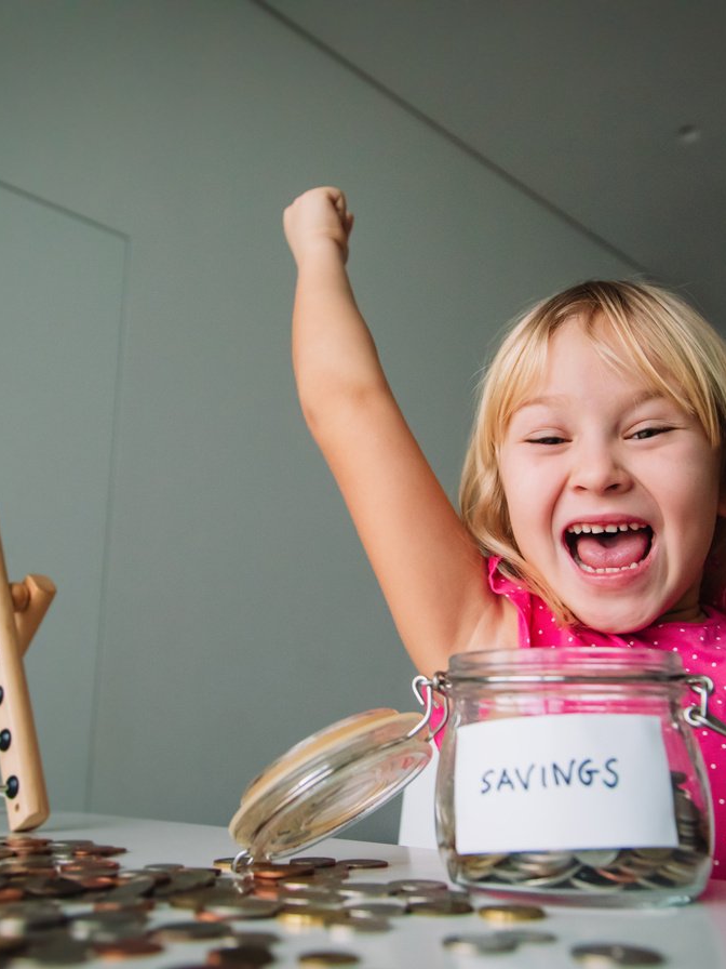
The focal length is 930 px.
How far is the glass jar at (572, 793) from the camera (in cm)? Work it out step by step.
Opposite edges: (435, 788), (709, 788)
Actual size ≈ 11.6 cm
Size in the image = 709 - 435 = 274 px
Depth = focal length * actual size / size in the image = 930 * 11.6 / 274 = 39.4 cm
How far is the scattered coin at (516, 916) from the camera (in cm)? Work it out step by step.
Opposite edges: (478, 915), (546, 915)
Actual size ≈ 2.6 cm
Size in the image = 546 - 478 = 68 px
Depth = focal length * actual size / size in the image = 930 * 2.6 / 68 = 35.6 cm
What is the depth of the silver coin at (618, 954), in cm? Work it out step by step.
Opposite edges: (571, 955), (664, 955)
Actual size ≈ 3.0 cm
Size in the image = 664 - 571 = 93 px
Depth = focal length * actual size / size in the image = 930 * 3.0 / 93 = 30.0 cm
